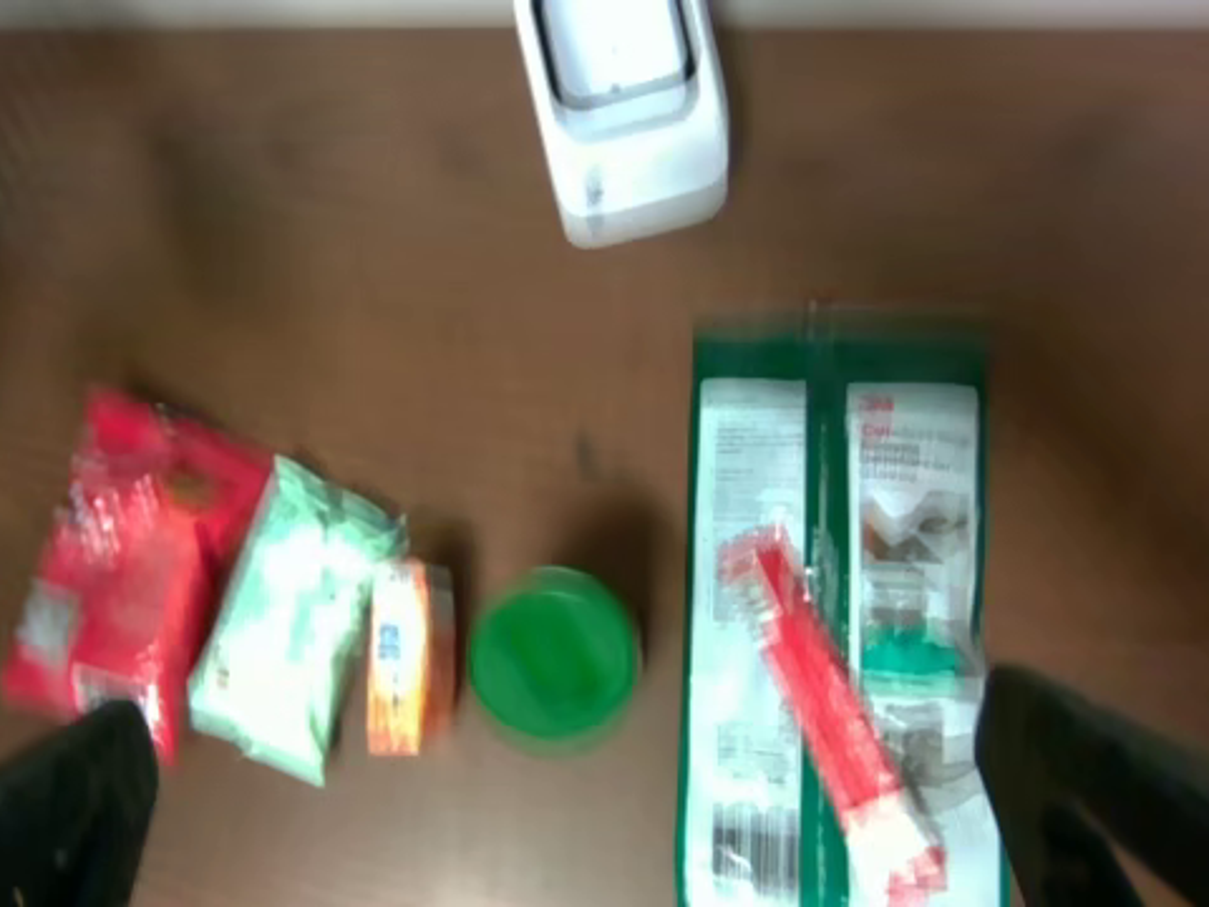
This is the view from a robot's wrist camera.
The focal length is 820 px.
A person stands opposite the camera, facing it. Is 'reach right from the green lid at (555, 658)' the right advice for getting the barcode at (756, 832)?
no
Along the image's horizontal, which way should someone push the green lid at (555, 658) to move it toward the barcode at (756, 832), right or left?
right
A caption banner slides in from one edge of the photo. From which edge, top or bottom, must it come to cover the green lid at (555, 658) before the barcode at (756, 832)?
top
